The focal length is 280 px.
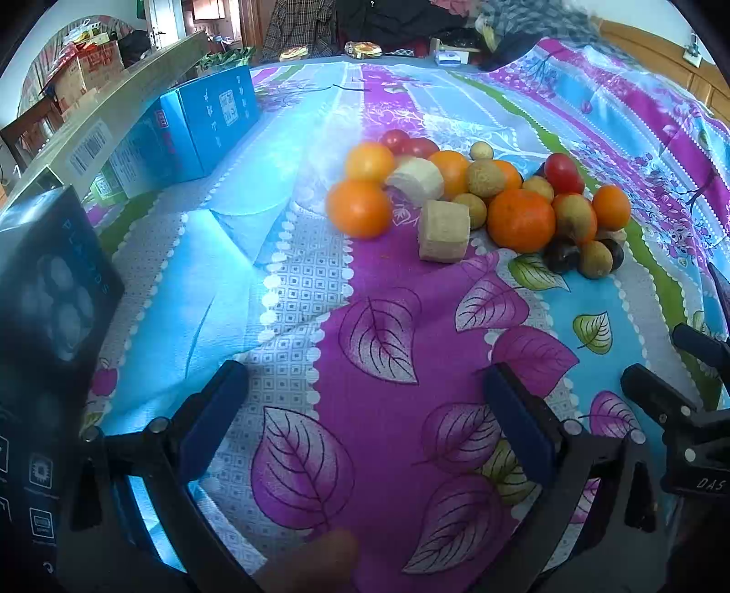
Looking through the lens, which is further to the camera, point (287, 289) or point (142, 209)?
point (142, 209)

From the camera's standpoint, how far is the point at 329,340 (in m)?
0.111

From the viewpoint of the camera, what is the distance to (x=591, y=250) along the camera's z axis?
0.130m

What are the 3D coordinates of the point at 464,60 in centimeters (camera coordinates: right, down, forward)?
(48.6, -106.7, 90.6)

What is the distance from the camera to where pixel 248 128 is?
0.269 m

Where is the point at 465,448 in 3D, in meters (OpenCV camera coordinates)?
(0.038, 0.058, 0.085)

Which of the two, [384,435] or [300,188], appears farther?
[300,188]

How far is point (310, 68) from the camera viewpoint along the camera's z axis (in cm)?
56.4

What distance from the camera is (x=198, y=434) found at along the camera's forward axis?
0.203 ft

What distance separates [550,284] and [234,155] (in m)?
0.274

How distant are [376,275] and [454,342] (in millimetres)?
49

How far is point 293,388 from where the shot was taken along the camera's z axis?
0.099 meters

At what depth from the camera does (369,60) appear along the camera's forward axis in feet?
2.238

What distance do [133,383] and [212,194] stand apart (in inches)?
5.54

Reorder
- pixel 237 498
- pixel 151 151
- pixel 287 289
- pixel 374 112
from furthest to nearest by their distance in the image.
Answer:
1. pixel 374 112
2. pixel 151 151
3. pixel 287 289
4. pixel 237 498

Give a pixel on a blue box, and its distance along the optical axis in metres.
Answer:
(215, 123), 0.196 metres

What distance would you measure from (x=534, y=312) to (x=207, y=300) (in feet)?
0.537

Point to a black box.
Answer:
(50, 292)

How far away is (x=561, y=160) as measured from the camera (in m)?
0.133

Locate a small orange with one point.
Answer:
[612, 206]
